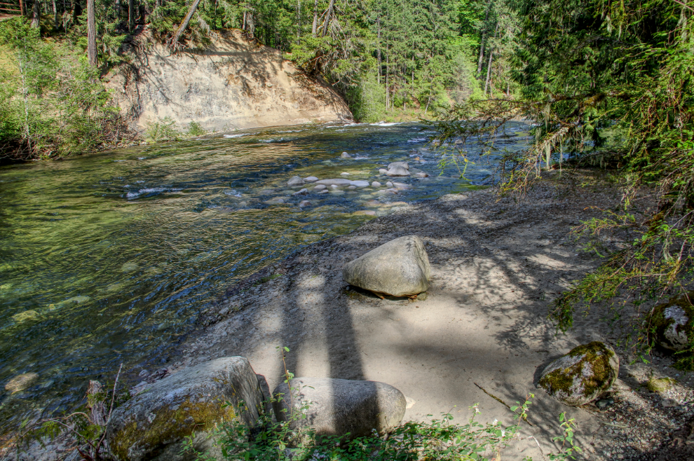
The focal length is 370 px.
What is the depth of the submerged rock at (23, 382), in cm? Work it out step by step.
Opposite edges: (5, 389), (38, 374)
Physical size: about 40.8 cm
Size in the image = sqrt((38 - 5)^2 + (389 - 374)^2) = 36 px
Distance = focal length * physical size / size in the image = 370 * 40.8 / 36 = 419.3 cm
